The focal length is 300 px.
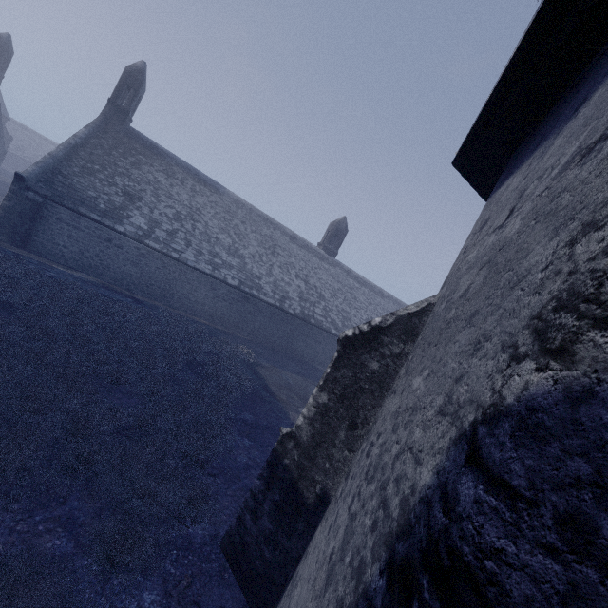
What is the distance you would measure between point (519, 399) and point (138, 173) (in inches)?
903

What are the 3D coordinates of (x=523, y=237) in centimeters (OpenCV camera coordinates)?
(150, -45, 208)

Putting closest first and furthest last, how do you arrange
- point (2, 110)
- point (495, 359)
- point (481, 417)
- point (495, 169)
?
point (481, 417)
point (495, 359)
point (495, 169)
point (2, 110)

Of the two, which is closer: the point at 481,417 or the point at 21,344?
the point at 481,417

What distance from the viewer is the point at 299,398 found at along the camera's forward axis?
14281 millimetres

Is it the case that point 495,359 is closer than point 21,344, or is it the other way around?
point 495,359

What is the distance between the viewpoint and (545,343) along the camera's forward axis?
1.22 meters

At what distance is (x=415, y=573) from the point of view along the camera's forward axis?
4.19 feet

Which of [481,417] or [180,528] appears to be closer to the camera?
[481,417]

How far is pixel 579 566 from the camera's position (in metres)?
0.88

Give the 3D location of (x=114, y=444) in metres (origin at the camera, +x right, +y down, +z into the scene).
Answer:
(-3.44, 2.55, 5.52)

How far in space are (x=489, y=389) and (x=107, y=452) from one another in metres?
5.97

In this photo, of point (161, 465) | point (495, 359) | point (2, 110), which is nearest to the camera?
point (495, 359)

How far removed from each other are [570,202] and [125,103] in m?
25.6

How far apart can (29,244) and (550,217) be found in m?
20.3

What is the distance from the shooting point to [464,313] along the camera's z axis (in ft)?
8.31

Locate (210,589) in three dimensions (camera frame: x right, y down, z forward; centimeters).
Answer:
(-133, 406, 433)

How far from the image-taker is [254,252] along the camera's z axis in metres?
22.6

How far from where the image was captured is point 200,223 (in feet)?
67.4

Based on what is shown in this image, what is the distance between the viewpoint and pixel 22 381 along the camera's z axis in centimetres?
568

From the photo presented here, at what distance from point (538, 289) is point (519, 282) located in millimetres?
285

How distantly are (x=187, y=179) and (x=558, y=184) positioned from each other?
938 inches

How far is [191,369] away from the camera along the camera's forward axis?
11305mm
